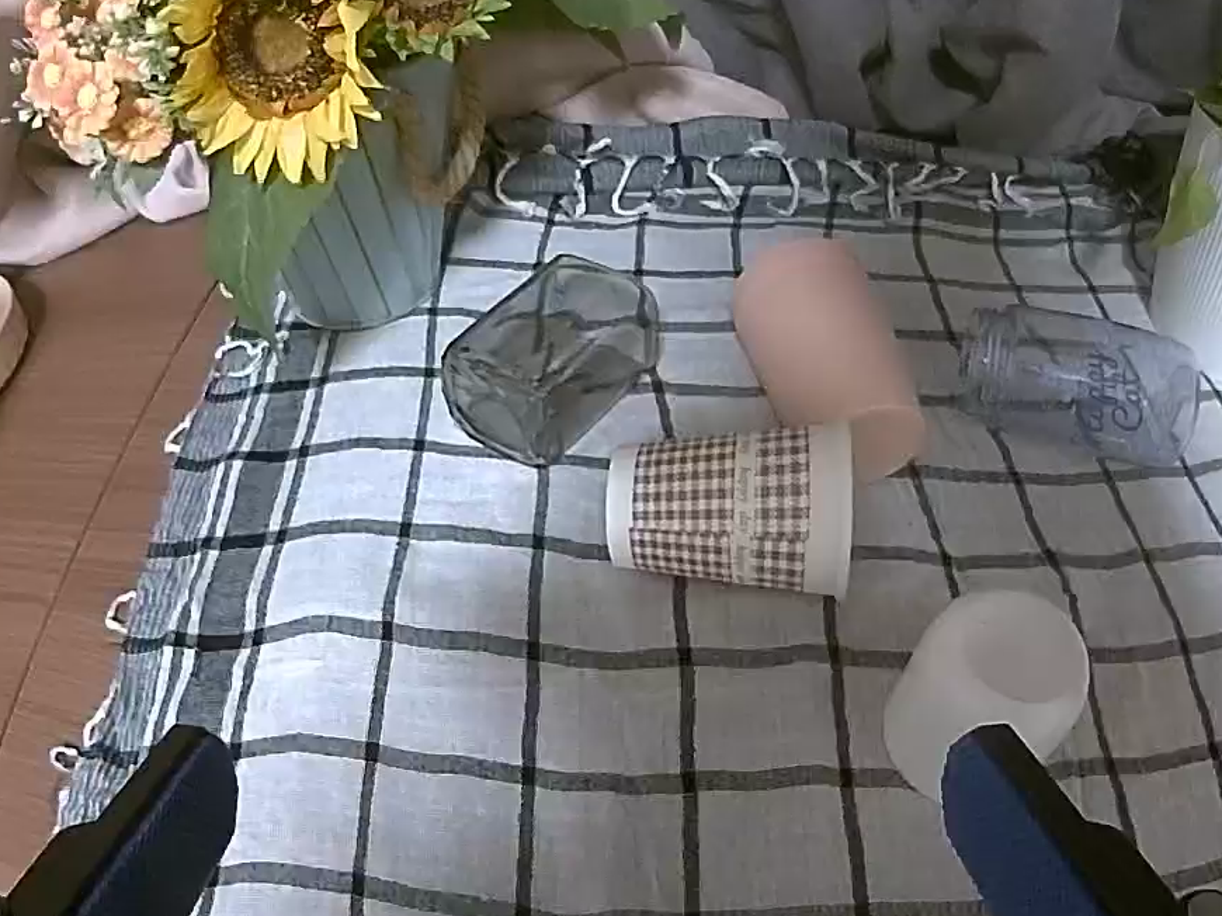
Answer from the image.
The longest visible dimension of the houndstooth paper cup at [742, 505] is 93 millimeters.
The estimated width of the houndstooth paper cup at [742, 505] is 56 millimeters.
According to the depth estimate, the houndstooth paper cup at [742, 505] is 316 millimeters from the camera.
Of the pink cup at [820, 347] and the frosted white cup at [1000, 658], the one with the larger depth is the pink cup.
